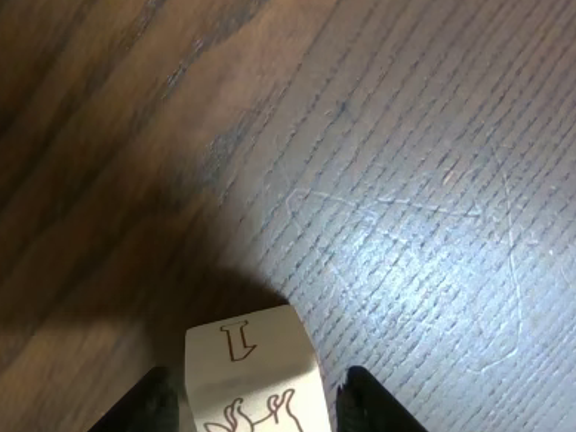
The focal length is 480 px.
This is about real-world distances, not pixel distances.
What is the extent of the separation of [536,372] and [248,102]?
0.123 metres

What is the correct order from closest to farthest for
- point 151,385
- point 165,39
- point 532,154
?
point 151,385 → point 165,39 → point 532,154

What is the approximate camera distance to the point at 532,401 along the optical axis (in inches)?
6.22

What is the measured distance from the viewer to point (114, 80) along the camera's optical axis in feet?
0.365

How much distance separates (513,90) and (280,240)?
0.240ft

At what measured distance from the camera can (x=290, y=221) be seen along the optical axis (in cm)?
12.8

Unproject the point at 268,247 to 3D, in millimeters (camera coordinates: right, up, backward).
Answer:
(-5, -9, -129)

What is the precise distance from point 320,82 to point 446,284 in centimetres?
6.8

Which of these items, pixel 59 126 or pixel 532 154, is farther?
pixel 532 154

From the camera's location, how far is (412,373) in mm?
147

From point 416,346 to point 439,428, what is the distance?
0.031m

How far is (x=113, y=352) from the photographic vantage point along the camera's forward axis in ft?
0.417

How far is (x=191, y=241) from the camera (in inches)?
4.89

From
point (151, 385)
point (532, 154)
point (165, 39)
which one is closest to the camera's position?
point (151, 385)

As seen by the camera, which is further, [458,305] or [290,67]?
[458,305]

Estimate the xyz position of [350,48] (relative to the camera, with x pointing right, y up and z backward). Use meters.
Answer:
(0.015, 0.041, -0.120)

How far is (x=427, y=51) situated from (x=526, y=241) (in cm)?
6.2

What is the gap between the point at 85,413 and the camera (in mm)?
130

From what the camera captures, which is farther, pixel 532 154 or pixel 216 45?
pixel 532 154

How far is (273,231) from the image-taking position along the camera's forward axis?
128mm

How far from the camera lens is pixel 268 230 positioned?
0.418 feet

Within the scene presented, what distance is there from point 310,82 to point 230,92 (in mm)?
20

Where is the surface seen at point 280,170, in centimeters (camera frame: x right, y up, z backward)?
(-0.2, 1.2, -12.4)
